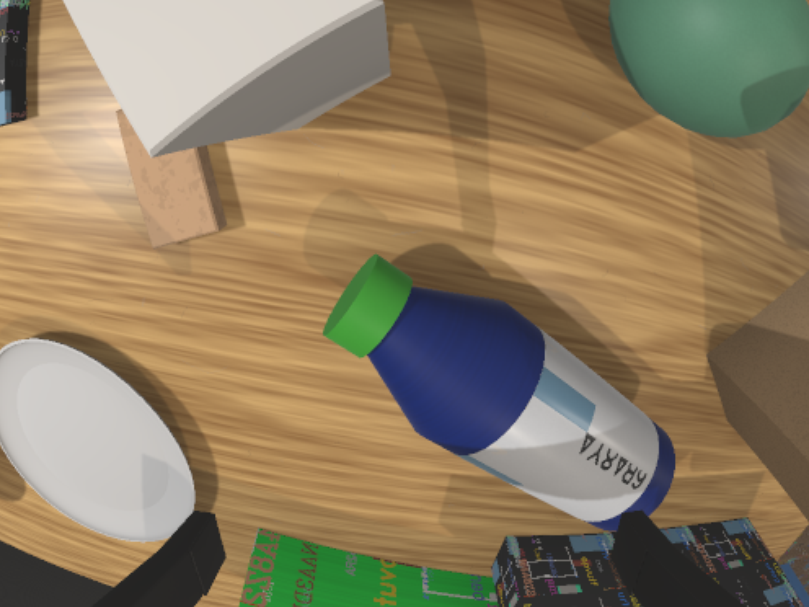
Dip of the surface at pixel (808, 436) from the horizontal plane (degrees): 90
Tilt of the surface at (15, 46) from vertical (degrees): 0
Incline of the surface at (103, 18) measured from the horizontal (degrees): 0
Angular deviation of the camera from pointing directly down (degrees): 23
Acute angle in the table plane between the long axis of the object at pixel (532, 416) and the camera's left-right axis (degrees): 37
